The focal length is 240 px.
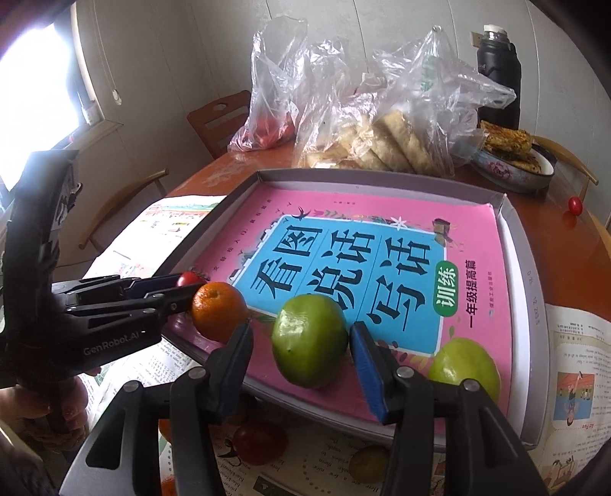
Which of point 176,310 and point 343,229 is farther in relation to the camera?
point 343,229

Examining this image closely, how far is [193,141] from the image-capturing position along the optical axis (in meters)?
1.008

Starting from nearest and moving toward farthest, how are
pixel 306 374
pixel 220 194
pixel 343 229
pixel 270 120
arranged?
pixel 306 374 → pixel 343 229 → pixel 220 194 → pixel 270 120

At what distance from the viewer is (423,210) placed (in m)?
0.210

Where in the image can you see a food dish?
[512,160]

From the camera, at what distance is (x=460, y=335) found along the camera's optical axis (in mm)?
125

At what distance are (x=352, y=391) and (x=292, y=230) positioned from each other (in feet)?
0.526

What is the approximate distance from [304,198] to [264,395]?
21.7 centimetres

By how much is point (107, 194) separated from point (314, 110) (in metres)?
0.975

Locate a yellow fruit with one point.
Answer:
[369, 464]

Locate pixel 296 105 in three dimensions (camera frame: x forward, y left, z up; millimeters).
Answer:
(386, 14, 320)

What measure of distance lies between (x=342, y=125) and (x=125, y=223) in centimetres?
99.6

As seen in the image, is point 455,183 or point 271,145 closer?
point 455,183

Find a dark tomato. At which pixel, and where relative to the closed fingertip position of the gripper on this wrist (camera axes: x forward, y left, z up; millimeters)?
[260, 445], offset (-34, 24, -58)

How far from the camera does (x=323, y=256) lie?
0.651 feet

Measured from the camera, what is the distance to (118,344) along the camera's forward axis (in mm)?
82

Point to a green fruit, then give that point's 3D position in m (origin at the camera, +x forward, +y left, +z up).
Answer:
(310, 342), at (0.109, -0.004, -0.036)

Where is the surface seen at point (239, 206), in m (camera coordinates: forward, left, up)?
(0.271, 0.077, 0.073)

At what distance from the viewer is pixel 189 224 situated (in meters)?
0.310

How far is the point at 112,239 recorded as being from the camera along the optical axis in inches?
29.71

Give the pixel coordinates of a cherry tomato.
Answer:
[575,205]

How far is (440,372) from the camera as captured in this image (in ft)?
0.295

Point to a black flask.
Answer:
(498, 76)
